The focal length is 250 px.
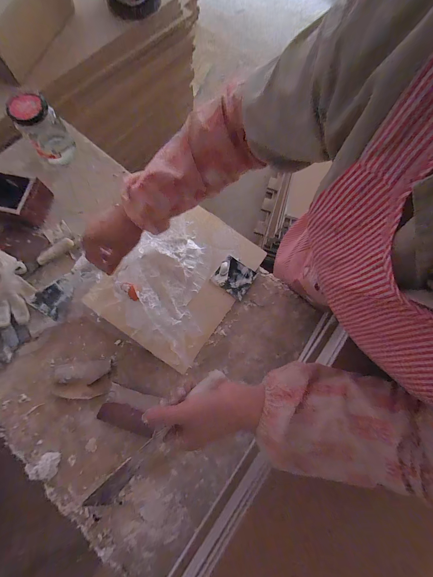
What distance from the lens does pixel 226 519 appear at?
0.358m

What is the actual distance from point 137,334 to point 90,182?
467 millimetres

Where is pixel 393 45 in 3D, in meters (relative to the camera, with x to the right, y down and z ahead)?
(0.120, -0.165, 0.167)

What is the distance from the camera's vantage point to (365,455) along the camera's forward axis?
269 mm

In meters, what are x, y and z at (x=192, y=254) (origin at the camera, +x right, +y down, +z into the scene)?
(-0.055, -0.077, 0.561)

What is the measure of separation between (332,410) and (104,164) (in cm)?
80.8

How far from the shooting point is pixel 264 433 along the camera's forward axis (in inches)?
11.28

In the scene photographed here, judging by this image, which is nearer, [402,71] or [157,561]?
[402,71]

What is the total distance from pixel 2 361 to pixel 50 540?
103.2cm

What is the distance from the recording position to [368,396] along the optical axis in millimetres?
298

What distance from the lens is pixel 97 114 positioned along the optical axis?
86.0cm

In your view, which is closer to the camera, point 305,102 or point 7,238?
point 305,102

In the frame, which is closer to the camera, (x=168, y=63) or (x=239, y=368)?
(x=239, y=368)

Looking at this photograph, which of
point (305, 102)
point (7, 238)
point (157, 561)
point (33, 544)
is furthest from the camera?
point (33, 544)

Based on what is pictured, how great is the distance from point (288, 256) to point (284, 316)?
0.467ft

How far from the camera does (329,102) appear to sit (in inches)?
8.65

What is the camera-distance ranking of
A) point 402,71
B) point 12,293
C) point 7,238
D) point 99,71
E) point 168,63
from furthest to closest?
point 168,63 > point 99,71 > point 7,238 > point 12,293 > point 402,71

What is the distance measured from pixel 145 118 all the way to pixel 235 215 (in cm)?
59.7

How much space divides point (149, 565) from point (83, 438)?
24.5 cm

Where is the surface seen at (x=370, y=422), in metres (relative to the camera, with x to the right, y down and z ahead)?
(0.170, 0.148, 0.271)

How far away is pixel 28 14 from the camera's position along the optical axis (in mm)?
800

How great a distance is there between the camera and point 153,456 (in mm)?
479

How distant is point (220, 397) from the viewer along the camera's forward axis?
316 millimetres
